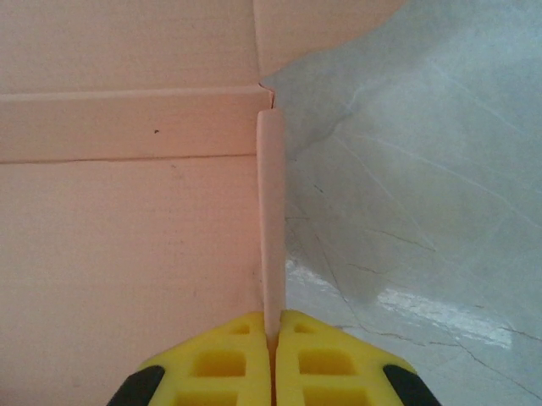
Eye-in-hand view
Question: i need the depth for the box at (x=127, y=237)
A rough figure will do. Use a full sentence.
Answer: The distance from the camera to the box at (x=127, y=237) is 12 centimetres.

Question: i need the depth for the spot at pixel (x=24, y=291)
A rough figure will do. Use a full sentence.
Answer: The distance from the camera to the spot at pixel (x=24, y=291) is 12 centimetres.

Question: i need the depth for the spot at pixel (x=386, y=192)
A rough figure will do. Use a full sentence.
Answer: The distance from the camera to the spot at pixel (x=386, y=192) is 12 centimetres.

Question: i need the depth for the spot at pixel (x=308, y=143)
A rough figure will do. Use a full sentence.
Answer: The distance from the camera to the spot at pixel (x=308, y=143) is 13 centimetres.

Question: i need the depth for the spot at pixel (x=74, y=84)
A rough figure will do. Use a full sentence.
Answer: The distance from the camera to the spot at pixel (x=74, y=84) is 10 centimetres.

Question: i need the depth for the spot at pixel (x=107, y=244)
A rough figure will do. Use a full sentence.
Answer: The distance from the camera to the spot at pixel (x=107, y=244) is 13 centimetres.

